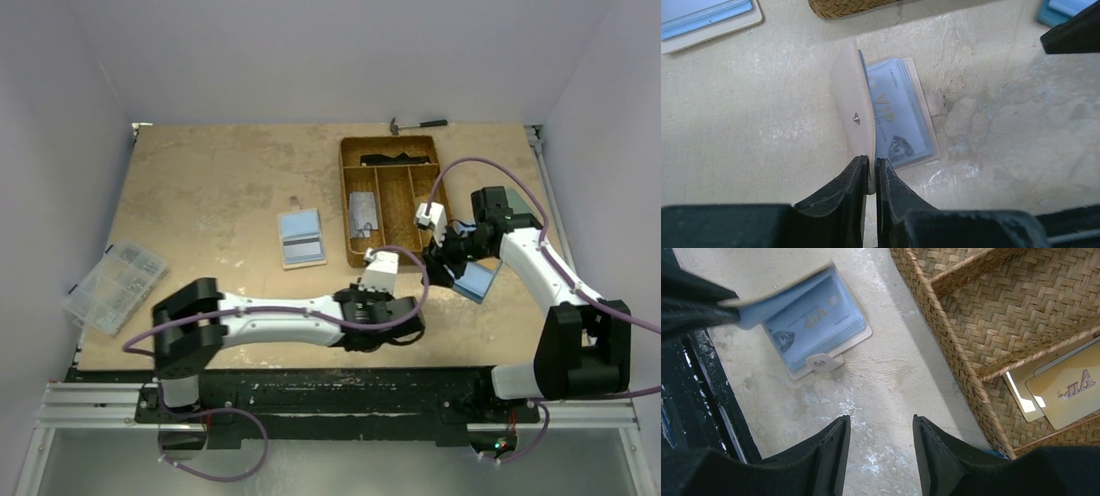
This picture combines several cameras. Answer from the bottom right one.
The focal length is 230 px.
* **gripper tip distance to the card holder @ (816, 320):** 6 inches
